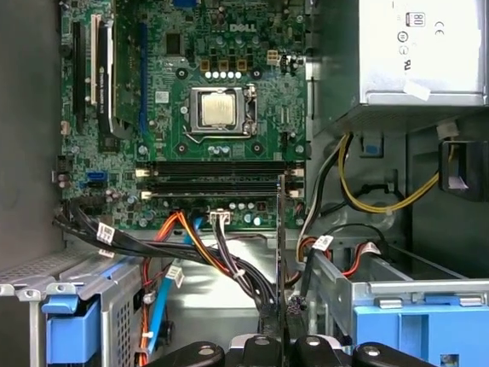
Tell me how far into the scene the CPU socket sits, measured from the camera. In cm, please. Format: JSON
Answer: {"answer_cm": 33.3}
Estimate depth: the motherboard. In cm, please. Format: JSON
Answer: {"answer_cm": 33.7}
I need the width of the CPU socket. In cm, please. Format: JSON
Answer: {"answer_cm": 6.6}
